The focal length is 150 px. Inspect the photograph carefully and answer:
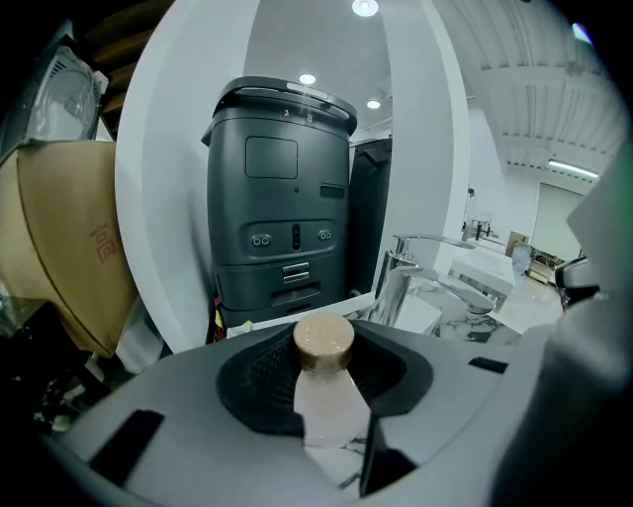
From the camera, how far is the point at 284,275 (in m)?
0.523

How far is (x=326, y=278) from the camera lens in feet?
2.053

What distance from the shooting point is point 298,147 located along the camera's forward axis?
1.363ft

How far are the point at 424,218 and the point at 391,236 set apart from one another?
0.508 feet

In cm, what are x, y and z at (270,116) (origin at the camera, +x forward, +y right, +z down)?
(34.9, -14.2, -40.1)

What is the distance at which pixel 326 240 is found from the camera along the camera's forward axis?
57.3 centimetres

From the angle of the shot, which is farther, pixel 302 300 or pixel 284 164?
pixel 302 300

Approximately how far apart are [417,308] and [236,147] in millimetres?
638

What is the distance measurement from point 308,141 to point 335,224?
0.313m

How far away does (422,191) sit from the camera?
1.345ft

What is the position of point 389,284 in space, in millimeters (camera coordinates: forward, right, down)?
(191, 98, 48)

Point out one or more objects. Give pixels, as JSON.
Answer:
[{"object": "counter", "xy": [473, 327]}]

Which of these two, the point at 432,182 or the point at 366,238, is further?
the point at 366,238

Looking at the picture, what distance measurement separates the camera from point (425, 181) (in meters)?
0.395

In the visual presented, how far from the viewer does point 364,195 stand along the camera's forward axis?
77.7cm

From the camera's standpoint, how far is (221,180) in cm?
37.5

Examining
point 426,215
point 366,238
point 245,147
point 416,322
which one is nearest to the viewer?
point 416,322

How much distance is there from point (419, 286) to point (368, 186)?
1.951 feet
